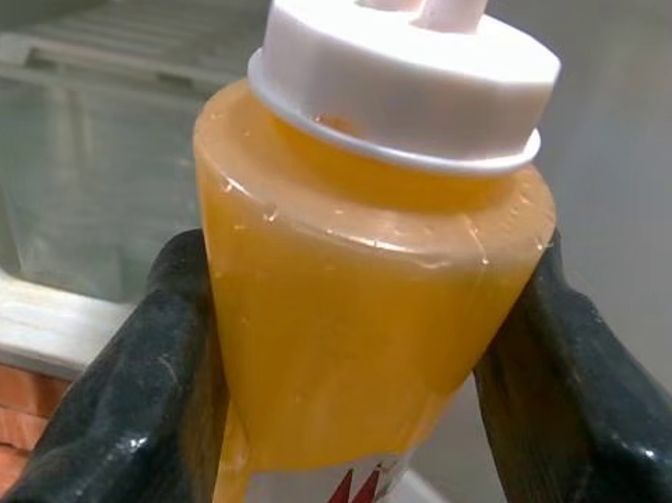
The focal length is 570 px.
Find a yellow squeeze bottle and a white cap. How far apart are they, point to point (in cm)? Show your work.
Yellow squeeze bottle: pixel (380, 218), depth ≈ 5.9 cm
White cap: pixel (433, 87), depth ≈ 5.6 cm
Offset in the image plane ≈ 1.4 cm
Depth offset = 5.9 - 5.6 = 0.3 cm
Total distance = sqrt(offset in the image plane^2 + depth offset^2) = sqrt(1.4^2 + 0.3^2) = 1.4 cm
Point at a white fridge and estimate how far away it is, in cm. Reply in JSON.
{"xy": [45, 50], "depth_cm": 42.8}
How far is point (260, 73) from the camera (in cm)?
6.5
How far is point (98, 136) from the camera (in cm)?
44.8
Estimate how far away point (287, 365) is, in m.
0.070
